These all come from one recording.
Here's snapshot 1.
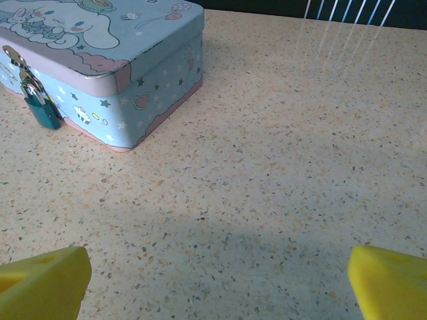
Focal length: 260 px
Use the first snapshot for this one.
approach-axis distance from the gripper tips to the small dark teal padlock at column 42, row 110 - 0.142 m.
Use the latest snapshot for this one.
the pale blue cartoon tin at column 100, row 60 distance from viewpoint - 0.168 m.
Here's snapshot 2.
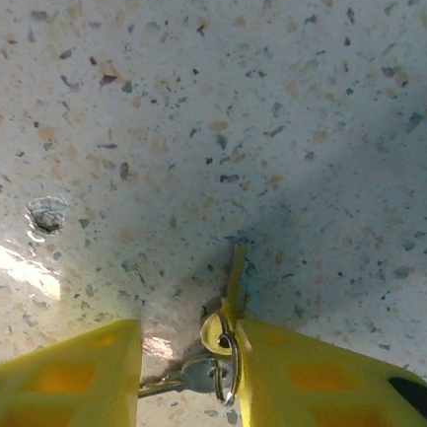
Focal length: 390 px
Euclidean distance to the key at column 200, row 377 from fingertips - 0.014 m.
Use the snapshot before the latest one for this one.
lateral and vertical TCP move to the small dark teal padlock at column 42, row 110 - Left by 0.144 m; up by 0.016 m.
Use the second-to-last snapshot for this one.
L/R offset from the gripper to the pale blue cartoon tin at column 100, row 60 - Left by 0.076 m.
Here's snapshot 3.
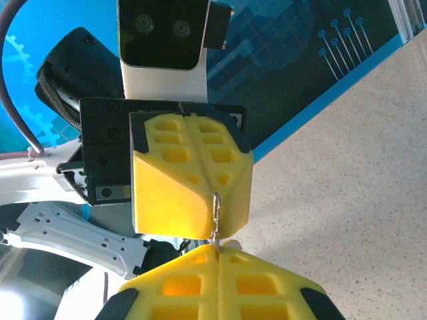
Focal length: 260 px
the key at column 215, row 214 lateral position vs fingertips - Left by 0.001 m.
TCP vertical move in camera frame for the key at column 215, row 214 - Up.
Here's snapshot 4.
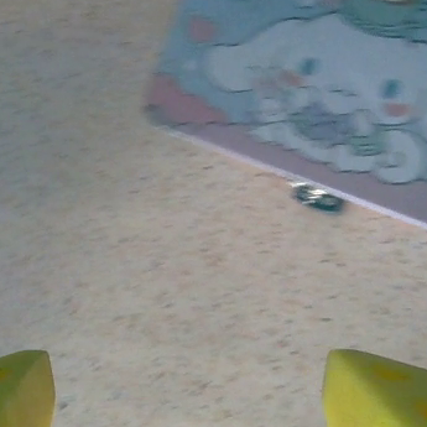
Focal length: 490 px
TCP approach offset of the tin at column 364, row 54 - 0.133 m.
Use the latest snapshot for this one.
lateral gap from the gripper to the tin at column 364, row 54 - Right by 0.073 m.
